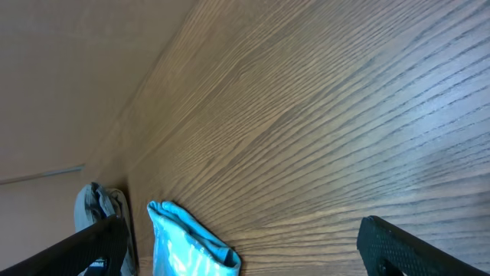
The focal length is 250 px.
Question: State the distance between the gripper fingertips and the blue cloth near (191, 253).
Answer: approximately 35.7 cm

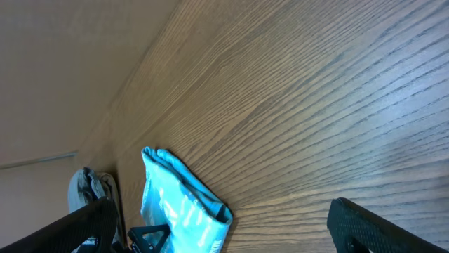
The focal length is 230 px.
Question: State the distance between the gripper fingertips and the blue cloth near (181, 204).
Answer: approximately 32.3 cm

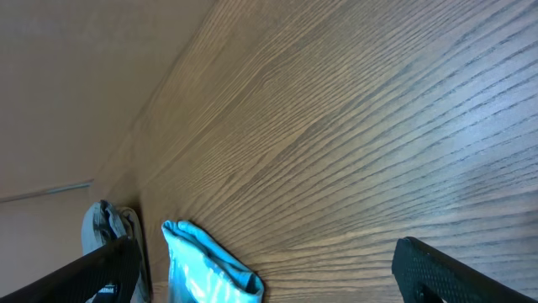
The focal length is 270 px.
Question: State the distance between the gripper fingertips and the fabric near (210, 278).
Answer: approximately 35.6 cm

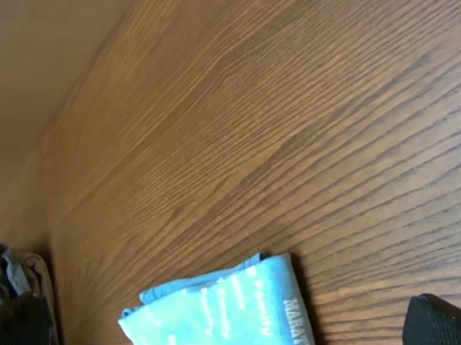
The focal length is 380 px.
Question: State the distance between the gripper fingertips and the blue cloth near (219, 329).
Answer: approximately 24.3 cm

